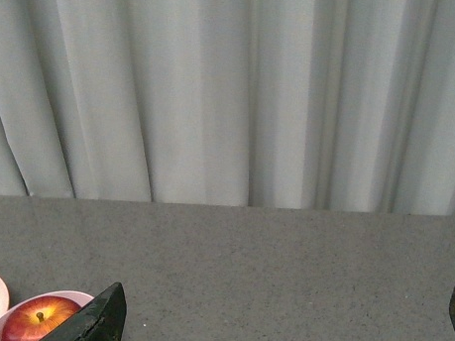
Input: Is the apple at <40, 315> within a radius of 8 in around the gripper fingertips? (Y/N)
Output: N.
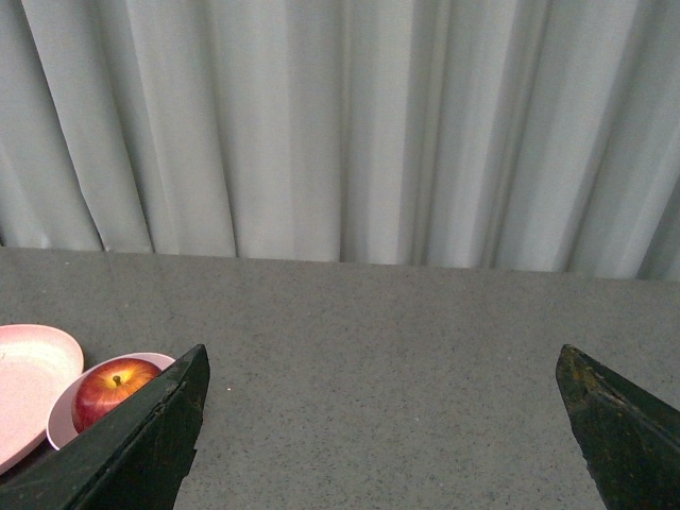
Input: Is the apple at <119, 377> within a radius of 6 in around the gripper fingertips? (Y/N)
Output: N.
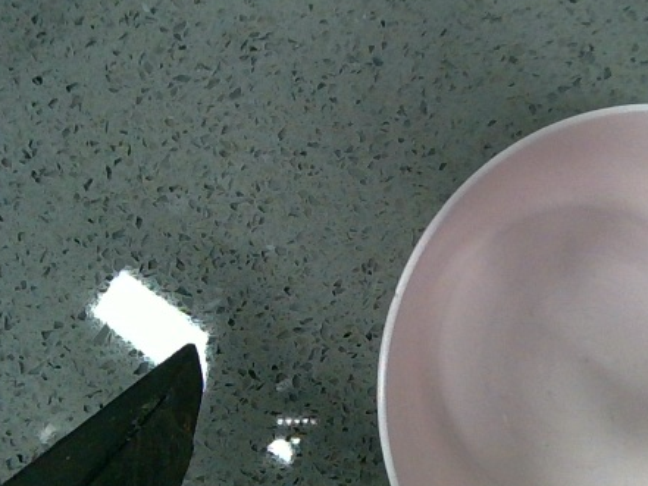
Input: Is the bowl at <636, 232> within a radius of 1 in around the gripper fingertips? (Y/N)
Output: N.
